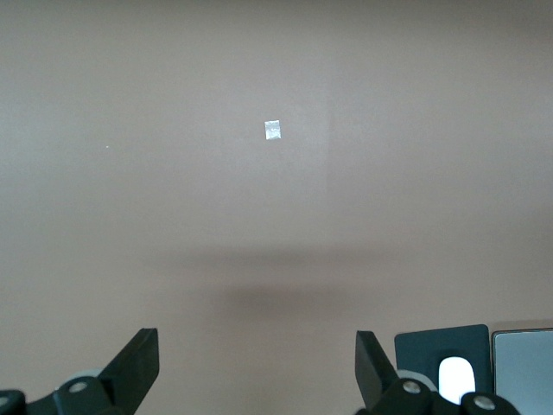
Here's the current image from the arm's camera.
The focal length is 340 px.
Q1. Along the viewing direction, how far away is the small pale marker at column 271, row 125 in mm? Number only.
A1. 549

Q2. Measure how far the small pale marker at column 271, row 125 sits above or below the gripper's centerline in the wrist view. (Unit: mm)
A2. up 168

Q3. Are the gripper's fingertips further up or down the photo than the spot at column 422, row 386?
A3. up

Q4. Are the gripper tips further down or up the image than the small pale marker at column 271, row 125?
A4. down

